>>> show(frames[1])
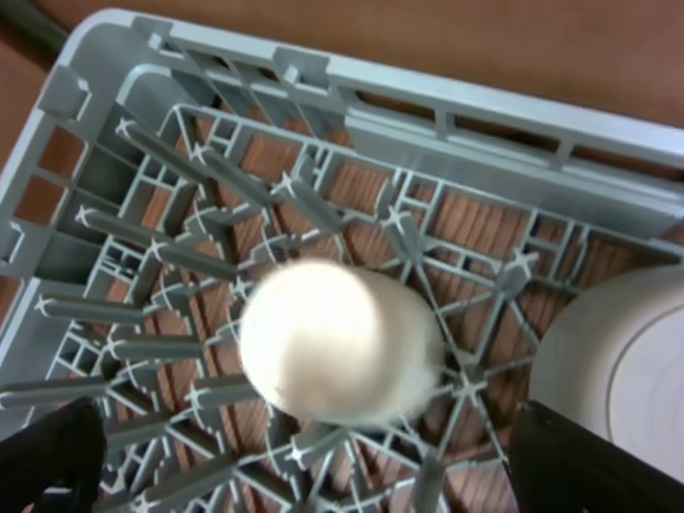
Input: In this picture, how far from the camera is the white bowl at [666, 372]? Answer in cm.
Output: Approx. 15.8 cm
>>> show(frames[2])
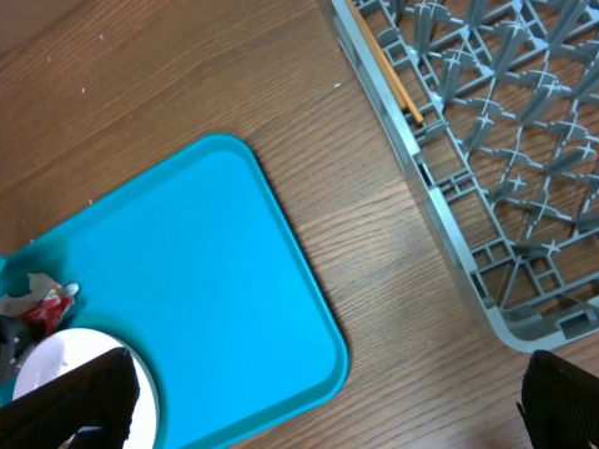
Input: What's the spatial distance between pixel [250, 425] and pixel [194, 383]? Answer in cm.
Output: Approx. 7.7 cm
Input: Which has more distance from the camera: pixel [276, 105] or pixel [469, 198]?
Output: Pixel [276, 105]
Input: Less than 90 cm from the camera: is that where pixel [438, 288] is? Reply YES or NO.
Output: YES
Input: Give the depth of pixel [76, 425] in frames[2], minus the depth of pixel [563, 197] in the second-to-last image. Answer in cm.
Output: -15.6 cm
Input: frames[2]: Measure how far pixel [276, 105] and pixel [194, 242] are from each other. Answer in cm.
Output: Approx. 17.6 cm
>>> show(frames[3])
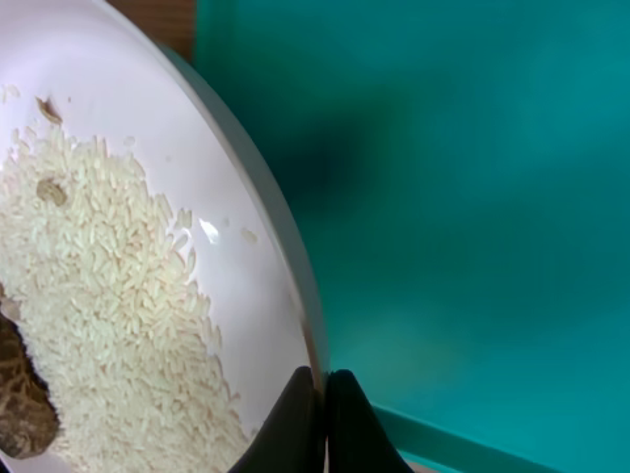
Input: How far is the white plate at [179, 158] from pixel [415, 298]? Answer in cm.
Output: Approx. 14.7 cm
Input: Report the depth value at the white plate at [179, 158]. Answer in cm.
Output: Approx. 12.4 cm
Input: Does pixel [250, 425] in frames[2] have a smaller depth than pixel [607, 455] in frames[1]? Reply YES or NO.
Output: NO
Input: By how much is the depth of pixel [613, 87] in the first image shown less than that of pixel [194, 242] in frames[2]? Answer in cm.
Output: 28.8 cm
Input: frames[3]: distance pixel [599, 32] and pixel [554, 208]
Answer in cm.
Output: Approx. 7.4 cm
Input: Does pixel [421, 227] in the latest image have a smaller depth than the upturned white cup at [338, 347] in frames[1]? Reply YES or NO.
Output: NO
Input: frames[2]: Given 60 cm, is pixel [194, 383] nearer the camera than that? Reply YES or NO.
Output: YES
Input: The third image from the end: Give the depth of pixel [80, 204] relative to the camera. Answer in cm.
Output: Approx. 28.9 cm
